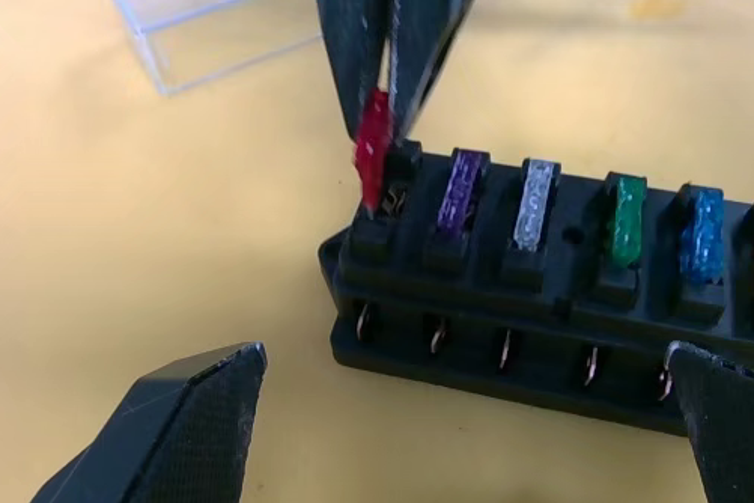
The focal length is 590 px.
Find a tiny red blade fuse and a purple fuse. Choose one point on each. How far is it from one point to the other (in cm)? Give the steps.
Tiny red blade fuse: at (372, 146), depth ≈ 10.6 cm
Purple fuse: at (468, 161), depth ≈ 12.1 cm
Offset in the image plane ≈ 1.9 cm
Depth offset = 12.1 - 10.6 = 1.5 cm
Total distance = √(offset in the image plane² + depth offset²) = √(1.9² + 1.5²) = 2.4 cm
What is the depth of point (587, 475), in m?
0.124
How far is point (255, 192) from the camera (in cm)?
17.0
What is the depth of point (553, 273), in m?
0.117
